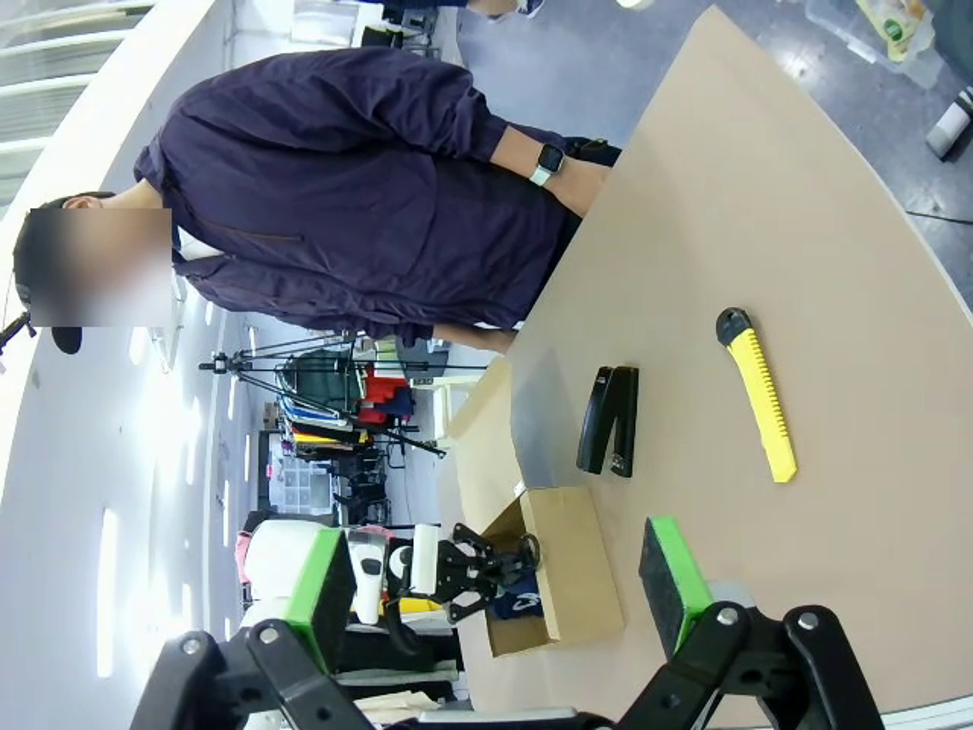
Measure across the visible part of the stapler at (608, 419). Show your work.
Real span ≈ 5.7 cm
Edge pixels: (584, 418), (636, 422)
Span in the image = √((636 − 584)² + (422 − 418)²) = 52 px
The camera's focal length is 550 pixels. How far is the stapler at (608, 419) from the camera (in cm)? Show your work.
Depth = focal length × real span ÷ span in the image = 550 × 5.7 ÷ 52 = 60.3 cm
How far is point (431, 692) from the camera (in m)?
2.006
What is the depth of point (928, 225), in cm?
91.1
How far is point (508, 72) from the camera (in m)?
3.035
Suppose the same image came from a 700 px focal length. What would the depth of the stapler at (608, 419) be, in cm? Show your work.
Depth = focal length × real span ÷ span in the image = 700 × 5.7 ÷ 52 = 76.7 cm
